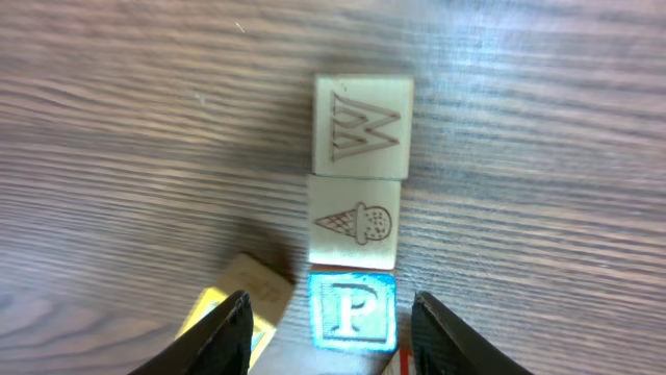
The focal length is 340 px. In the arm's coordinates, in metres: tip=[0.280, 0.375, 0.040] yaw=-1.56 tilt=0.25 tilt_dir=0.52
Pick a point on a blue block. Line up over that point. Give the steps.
Blue block: at (352, 296)
Going straight down, the gripper lands at: (336, 277)
Gap right in the image ~ 0.005 m
Gap up in the image ~ -0.006 m
Image right, in the arm's axes = (cos(yaw), sin(yaw)) = (cos(-1.56), sin(-1.56)) = (0.011, -1.000)
Image up, in the arm's axes = (-sin(yaw), cos(yaw)) = (1.000, 0.011)
Move = gap right * image right + gap up * image up = 0.005 * (0.011, -1.000) + (-0.006) * (1.000, 0.011) = (-0.006, -0.005) m
Goal = tip + move = (0.280, 0.375) + (-0.006, -0.005) = (0.274, 0.370) m
Length of the move = sqrt((-0.006)**2 + (-0.005)**2) = 0.008 m
Lined up before moving (within 0.02 m)? 0.008 < 0.02, so yes
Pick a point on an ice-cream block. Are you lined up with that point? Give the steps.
Ice-cream block: at (355, 204)
Going straight down, the gripper lands at: (336, 277)
Gap right in the image ~ 0.005 m
Gap up in the image ~ 0.026 m
Image right, in the arm's axes = (cos(yaw), sin(yaw)) = (cos(-1.56), sin(-1.56)) = (0.011, -1.000)
Image up, in the arm's axes = (-sin(yaw), cos(yaw)) = (1.000, 0.011)
Move = gap right * image right + gap up * image up = 0.005 * (0.011, -1.000) + 0.026 * (1.000, 0.011) = (0.026, -0.005) m
Goal = tip + move = (0.280, 0.375) + (0.026, -0.005) = (0.306, 0.370) m
Length of the move = sqrt(0.026**2 + (-0.005)**2) = 0.026 m
Lined up (within 0.02 m)? 0.026 >= 0.02, so no
